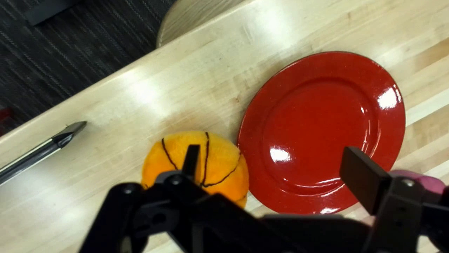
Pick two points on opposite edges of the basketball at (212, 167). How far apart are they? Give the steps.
Actual size ≈ 12.5 cm
Opposite edges: (148, 153), (248, 175)
Size in pixels = √((248 - 148)² + (175 - 153)²) = 102 px
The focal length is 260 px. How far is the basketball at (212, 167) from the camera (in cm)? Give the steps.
Depth = focal length × actual size / size in pixels = 260 × 12.5 / 102 = 31.9 cm
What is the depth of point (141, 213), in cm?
10.2
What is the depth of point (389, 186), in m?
0.12
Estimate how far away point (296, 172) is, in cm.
41.1
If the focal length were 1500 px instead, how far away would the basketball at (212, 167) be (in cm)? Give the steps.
Depth = focal length × actual size / size in pixels = 1500 × 12.5 / 102 = 183.8 cm
